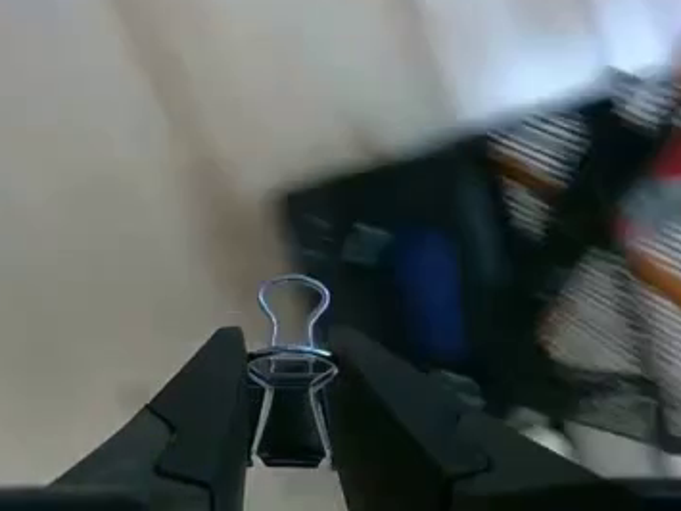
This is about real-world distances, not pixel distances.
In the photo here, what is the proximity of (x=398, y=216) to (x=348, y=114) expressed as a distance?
46mm

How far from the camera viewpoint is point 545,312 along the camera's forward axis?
0.24 metres

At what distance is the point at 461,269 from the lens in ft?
0.80

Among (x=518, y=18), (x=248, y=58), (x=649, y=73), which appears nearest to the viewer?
(x=248, y=58)

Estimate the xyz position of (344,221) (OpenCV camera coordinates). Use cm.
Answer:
(0.1, -1.3, 24.2)

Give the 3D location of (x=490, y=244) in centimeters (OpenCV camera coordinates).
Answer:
(5.5, -0.4, 24.7)

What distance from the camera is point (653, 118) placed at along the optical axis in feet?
0.65

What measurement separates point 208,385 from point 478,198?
0.611 ft

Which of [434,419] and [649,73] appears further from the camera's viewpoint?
[649,73]

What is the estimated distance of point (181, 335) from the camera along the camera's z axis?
0.22 metres

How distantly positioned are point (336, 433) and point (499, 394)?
0.537ft

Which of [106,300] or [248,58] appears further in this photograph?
[248,58]

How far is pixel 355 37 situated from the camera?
25.5 cm

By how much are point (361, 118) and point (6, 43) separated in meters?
0.14

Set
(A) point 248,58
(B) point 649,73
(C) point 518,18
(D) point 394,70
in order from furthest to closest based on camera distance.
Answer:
(B) point 649,73 → (C) point 518,18 → (D) point 394,70 → (A) point 248,58

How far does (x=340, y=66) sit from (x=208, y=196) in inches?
3.05

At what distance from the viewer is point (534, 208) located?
0.782ft

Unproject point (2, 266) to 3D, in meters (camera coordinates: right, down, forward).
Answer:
(-0.109, 0.003, 0.188)

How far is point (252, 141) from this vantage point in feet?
0.76

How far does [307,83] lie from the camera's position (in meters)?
0.24

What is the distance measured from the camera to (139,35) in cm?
21.3

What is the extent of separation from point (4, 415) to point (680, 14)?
1.200 feet
